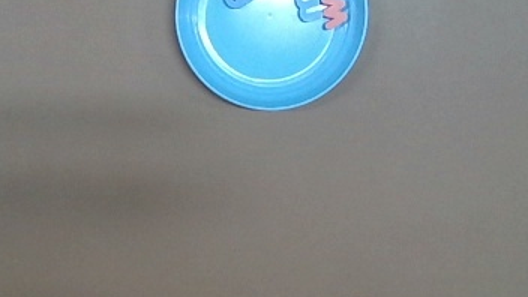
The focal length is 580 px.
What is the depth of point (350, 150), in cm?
63.6
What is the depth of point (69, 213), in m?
0.653
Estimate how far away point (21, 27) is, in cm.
63.0
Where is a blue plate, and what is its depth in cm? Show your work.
Location: (273, 72)
Edge pixels: (174, 14), (368, 14)
Apparent size = 368 - 174 = 194 px
True size ≈ 20.0 cm
Depth = focal length × true size / apparent size = 580 × 20.0 / 194 = 59.8 cm
